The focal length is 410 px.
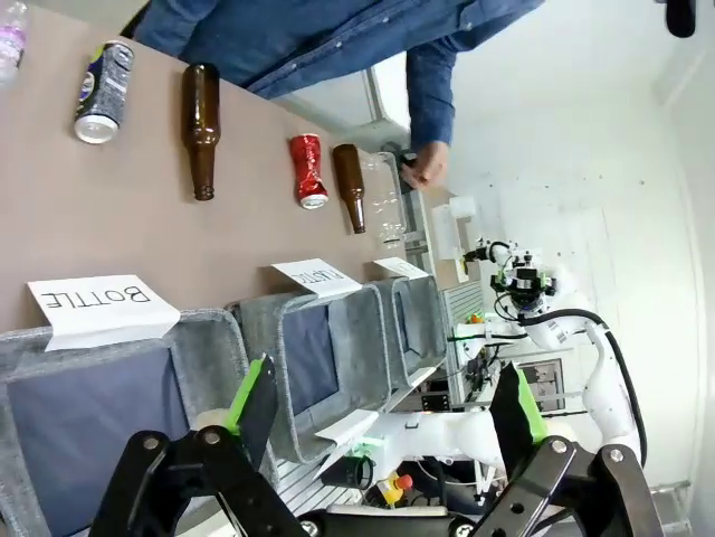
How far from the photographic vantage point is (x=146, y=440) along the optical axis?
3.75 inches

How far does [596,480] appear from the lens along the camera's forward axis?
0.09 meters

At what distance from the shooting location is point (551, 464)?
0.09m

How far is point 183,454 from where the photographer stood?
0.312 ft

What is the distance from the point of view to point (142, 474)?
0.275 ft

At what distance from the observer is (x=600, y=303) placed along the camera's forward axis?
2477mm

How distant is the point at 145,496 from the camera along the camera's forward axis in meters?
0.08

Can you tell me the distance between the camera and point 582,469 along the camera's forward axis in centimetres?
8.8

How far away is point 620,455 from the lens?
0.284 ft
